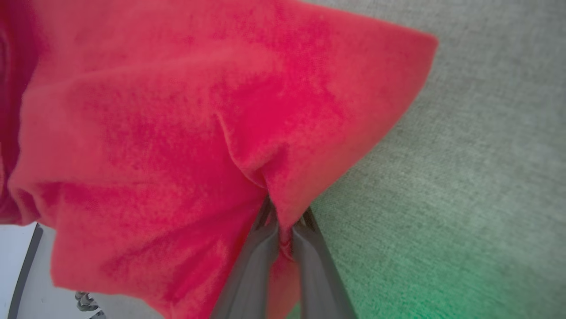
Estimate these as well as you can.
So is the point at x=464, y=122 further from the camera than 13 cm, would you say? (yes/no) No
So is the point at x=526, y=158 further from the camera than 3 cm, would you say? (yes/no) Yes
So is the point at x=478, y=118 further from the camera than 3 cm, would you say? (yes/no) Yes
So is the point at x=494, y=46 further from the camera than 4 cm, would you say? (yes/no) Yes
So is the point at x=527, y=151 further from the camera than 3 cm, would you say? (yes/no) Yes
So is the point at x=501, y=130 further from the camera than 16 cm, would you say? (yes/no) No
